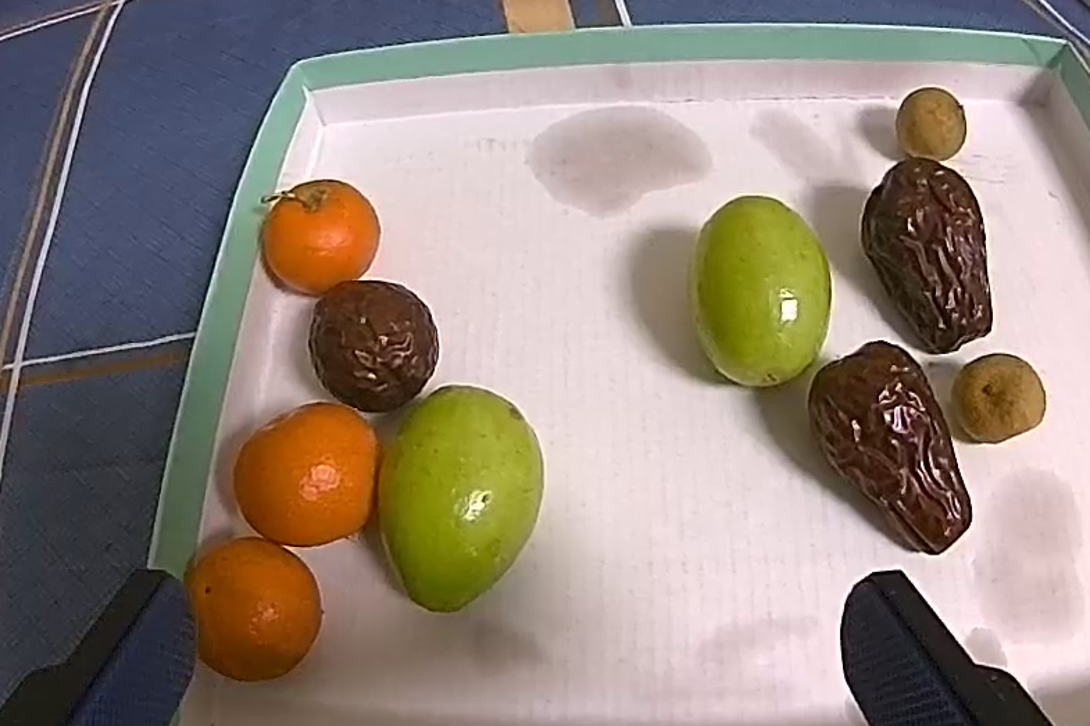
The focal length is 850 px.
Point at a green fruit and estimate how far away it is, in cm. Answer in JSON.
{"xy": [458, 471], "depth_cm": 19.2}
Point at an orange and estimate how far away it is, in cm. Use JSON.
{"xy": [257, 608], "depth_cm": 18.6}
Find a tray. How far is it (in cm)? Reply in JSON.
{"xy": [658, 640], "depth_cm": 19.6}
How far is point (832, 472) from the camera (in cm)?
21.2
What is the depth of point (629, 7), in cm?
31.9
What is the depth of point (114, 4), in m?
0.39
